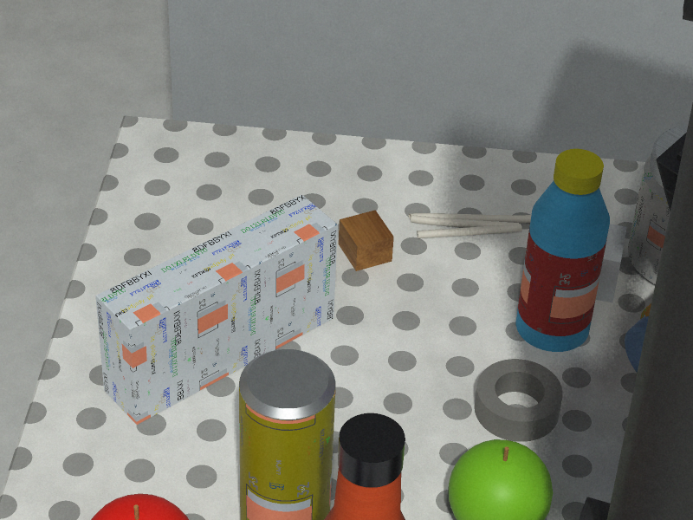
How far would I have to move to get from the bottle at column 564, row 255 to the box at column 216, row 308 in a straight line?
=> 22.4 centimetres.
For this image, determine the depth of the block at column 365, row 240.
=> 116.5 centimetres.
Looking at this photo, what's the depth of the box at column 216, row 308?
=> 104.7 centimetres.
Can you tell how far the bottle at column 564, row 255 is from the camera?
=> 106.5 centimetres.
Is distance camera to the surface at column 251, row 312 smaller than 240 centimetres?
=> Yes.
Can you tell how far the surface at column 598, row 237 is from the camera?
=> 106.2 centimetres.
